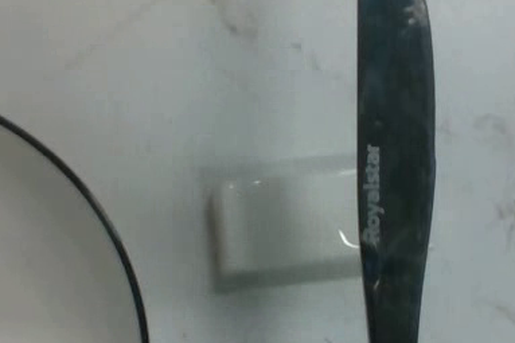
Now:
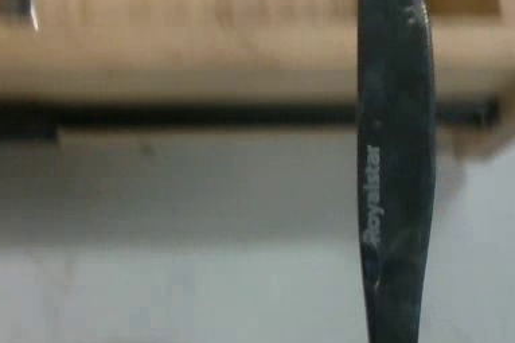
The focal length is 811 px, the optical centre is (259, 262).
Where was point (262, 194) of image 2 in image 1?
out of view
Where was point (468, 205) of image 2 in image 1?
out of view
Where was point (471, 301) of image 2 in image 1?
[302, 7]
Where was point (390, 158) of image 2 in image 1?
moved
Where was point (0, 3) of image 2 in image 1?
out of view
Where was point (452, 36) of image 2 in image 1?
out of view
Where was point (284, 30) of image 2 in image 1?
out of view
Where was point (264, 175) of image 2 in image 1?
out of view
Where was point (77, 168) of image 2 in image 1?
out of view
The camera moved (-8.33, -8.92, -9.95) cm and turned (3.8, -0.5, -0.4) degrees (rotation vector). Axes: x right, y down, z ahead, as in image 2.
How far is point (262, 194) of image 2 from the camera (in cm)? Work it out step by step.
In image 1: out of view, so can't triangulate
Depth ≈ 39.1 cm
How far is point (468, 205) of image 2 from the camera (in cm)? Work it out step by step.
In image 1: out of view, so can't triangulate
Depth ≈ 39.8 cm
